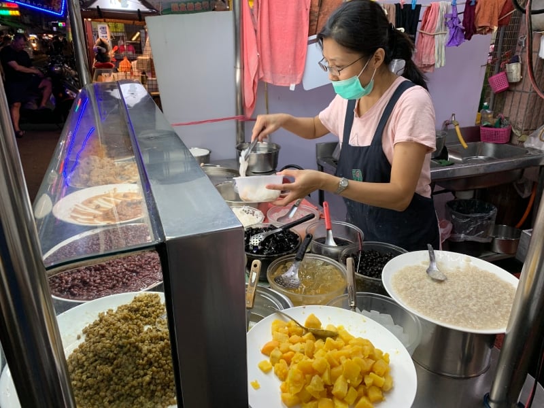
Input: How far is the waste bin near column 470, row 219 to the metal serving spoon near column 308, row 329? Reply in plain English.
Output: The direct distance between the waste bin near column 470, row 219 and the metal serving spoon near column 308, row 329 works out to 2.29 meters.
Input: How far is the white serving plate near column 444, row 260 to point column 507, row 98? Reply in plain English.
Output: The direct distance between the white serving plate near column 444, row 260 and point column 507, row 98 works out to 2.59 meters.
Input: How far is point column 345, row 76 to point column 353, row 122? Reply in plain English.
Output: The direct distance between point column 345, row 76 and point column 353, row 122 works out to 0.28 meters.
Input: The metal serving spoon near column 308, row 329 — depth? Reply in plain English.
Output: The range from the camera to the metal serving spoon near column 308, row 329 is 1.17 meters.
